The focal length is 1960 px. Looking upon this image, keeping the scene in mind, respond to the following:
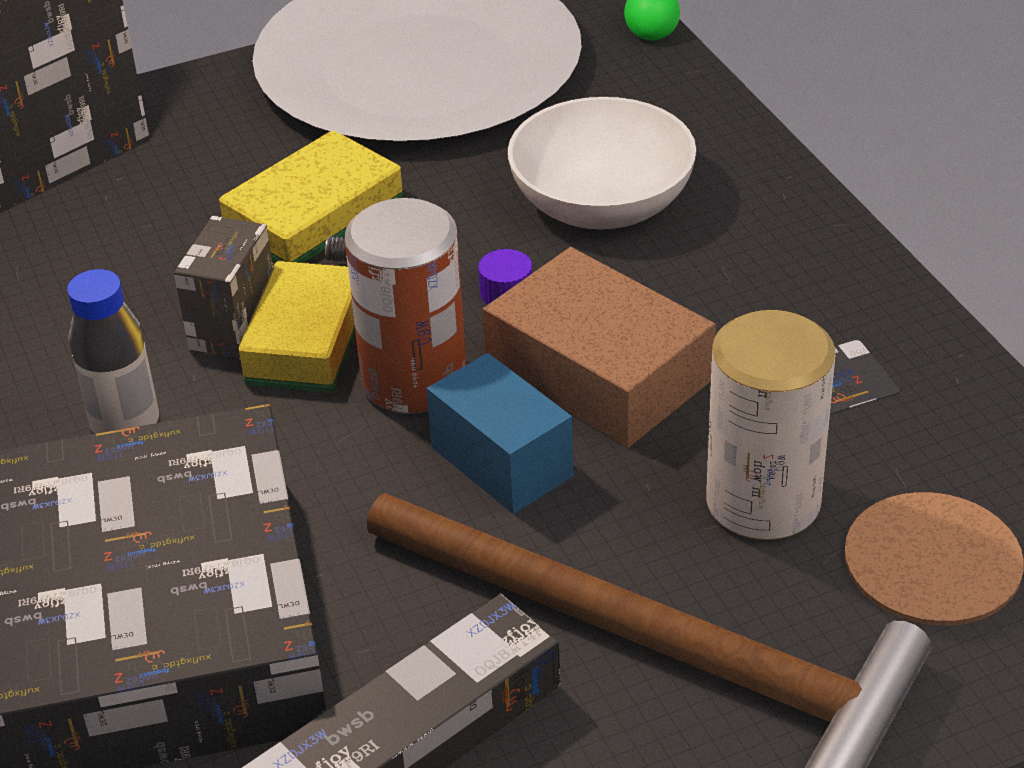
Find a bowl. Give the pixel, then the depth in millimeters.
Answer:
(602, 161), 1386 millimeters

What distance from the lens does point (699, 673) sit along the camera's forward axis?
1.045 m

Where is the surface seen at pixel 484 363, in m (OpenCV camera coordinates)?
(-0.016, -0.012, 1.165)

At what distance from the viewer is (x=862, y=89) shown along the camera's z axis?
122.82 inches

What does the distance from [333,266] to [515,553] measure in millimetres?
279

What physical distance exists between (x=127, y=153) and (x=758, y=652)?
0.654 meters

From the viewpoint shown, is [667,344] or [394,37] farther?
[394,37]

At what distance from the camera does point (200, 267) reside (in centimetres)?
121.8

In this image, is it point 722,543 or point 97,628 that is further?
point 722,543

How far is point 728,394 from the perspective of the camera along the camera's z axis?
1.052 m

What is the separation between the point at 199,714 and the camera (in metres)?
0.994

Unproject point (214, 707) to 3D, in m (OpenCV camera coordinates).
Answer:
(-0.151, 0.164, 0.993)

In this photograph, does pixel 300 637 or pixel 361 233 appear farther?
pixel 361 233

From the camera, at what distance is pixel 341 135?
4.536ft

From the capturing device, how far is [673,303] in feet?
3.946

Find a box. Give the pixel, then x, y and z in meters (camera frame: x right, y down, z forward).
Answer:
(223,284), at (-0.178, -0.062, 1.210)

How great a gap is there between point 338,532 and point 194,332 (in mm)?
193

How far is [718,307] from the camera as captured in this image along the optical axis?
127.1cm

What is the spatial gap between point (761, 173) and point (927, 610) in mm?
418
